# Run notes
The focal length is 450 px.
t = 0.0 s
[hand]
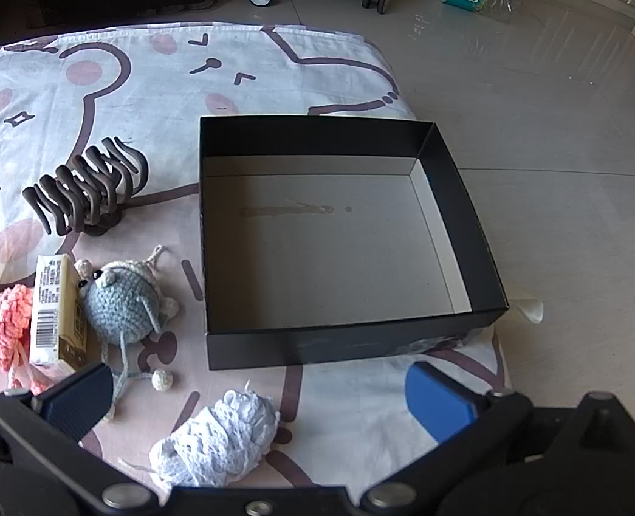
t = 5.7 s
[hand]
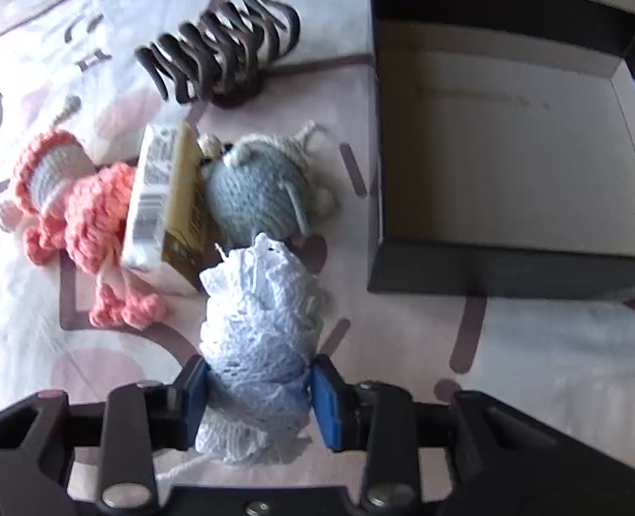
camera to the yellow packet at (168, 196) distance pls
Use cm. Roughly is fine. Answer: Approximately 20 cm.
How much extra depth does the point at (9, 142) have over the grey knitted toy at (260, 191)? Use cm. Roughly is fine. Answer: Approximately 8 cm.
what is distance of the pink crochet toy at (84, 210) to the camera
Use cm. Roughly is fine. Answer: Approximately 21 cm.
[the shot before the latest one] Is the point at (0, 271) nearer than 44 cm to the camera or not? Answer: Yep.
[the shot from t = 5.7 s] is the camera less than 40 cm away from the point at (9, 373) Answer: Yep.
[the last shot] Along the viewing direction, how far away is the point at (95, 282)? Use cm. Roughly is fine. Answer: Approximately 24 cm.
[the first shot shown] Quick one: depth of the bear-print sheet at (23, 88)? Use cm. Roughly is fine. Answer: Approximately 42 cm.
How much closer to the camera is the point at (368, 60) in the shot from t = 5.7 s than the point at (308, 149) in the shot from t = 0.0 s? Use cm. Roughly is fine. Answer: 9 cm.
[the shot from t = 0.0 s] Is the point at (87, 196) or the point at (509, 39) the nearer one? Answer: The point at (87, 196).
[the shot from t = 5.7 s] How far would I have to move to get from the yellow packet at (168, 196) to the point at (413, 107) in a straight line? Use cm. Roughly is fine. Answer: Approximately 16 cm.
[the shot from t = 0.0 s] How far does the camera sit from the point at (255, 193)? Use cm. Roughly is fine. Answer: Approximately 38 cm.
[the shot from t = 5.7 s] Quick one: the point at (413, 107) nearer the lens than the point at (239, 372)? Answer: Nope.
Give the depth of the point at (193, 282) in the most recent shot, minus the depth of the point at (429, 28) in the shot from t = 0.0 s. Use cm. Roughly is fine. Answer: -72 cm.
